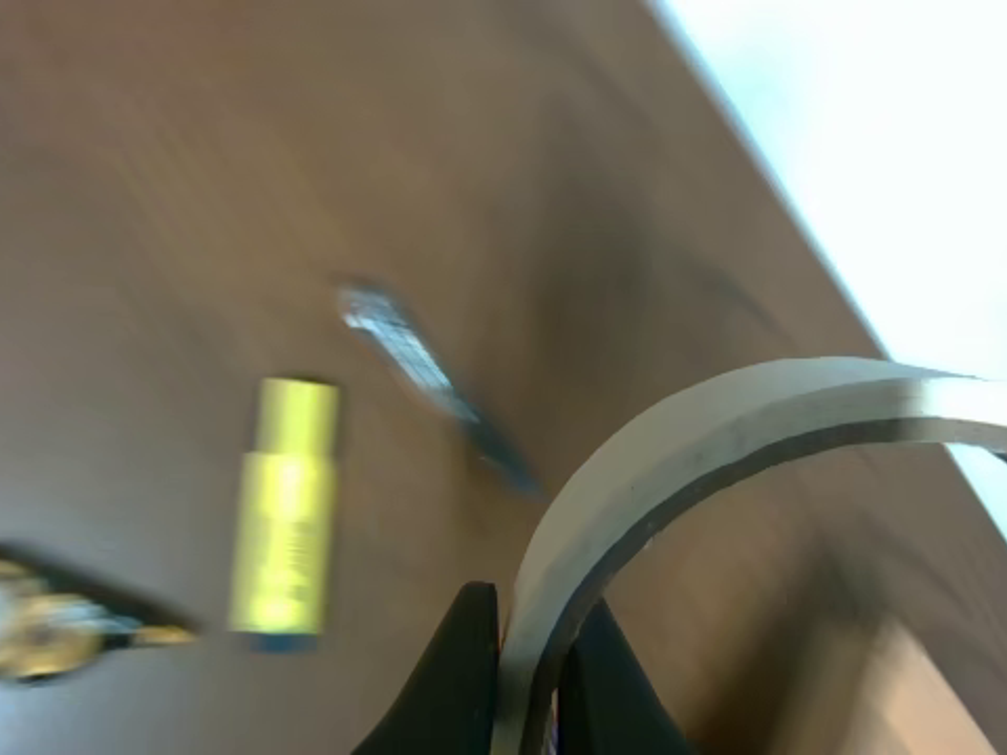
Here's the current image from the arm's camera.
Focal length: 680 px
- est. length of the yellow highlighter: 11.8 centimeters.
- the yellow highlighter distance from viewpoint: 29.6 centimeters.
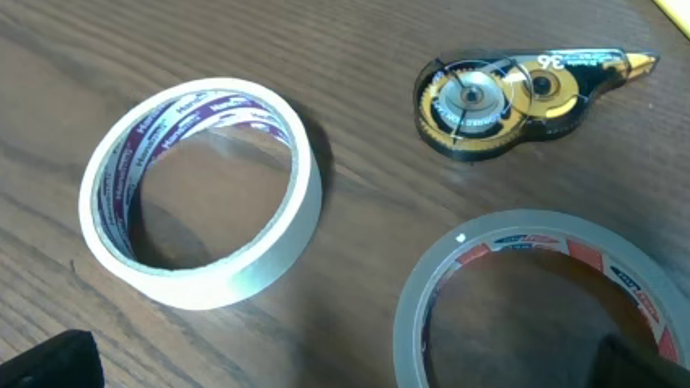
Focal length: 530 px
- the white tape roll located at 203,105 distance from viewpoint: 22.7 centimeters.
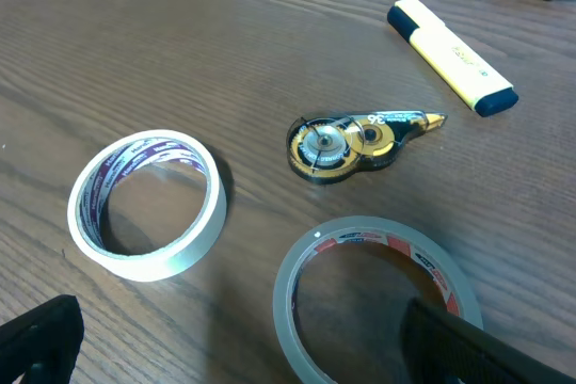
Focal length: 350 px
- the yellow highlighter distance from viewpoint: 21.6 centimeters.
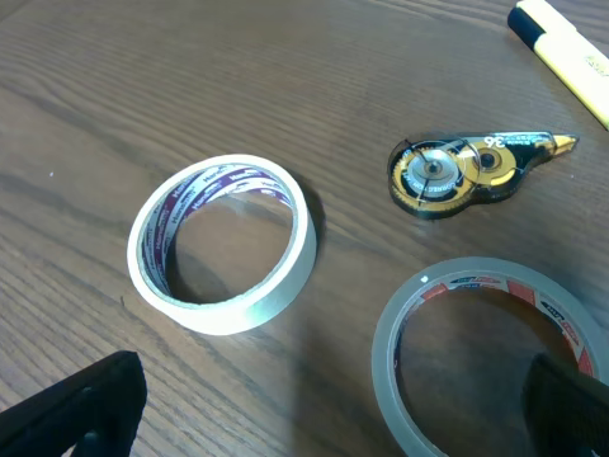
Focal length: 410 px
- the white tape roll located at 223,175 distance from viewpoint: 22.7 centimeters.
